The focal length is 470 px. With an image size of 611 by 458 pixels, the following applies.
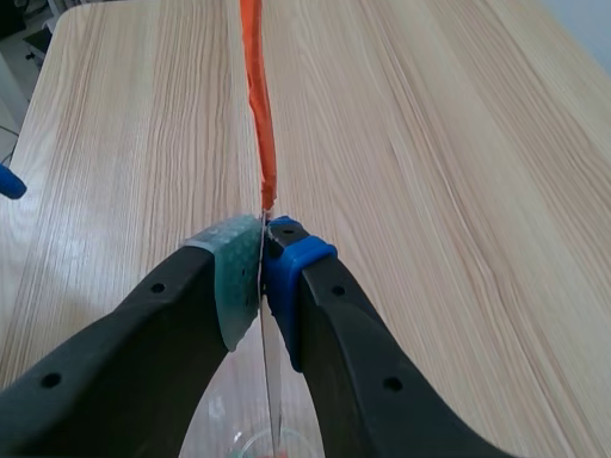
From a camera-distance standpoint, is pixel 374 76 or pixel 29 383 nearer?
pixel 29 383

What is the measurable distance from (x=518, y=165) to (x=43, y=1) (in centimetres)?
217.7

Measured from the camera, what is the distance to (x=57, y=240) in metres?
0.367

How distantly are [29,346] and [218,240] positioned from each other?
0.279 metres

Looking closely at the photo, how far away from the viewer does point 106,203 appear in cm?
38.9

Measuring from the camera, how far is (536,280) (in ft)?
1.137

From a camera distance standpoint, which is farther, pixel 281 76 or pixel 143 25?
pixel 143 25

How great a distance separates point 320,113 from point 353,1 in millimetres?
218

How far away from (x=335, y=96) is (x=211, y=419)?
32.4 cm

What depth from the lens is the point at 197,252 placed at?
10.1cm

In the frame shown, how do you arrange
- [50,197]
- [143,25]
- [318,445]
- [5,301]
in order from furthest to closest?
1. [143,25]
2. [50,197]
3. [5,301]
4. [318,445]

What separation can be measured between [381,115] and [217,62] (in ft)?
0.624

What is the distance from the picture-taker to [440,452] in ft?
0.181

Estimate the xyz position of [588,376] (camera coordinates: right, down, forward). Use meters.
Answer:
(0.186, 0.097, 0.304)

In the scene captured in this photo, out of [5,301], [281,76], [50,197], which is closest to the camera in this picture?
[5,301]

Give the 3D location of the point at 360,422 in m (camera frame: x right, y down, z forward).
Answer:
(0.007, 0.025, 0.061)

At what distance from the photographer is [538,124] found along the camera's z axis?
44.9 cm

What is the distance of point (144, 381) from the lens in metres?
0.078

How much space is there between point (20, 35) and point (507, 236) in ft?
6.866

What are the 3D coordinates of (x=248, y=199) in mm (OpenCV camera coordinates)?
(-47, -25, 392)

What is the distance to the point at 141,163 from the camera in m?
0.415

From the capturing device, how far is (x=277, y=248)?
0.109 meters
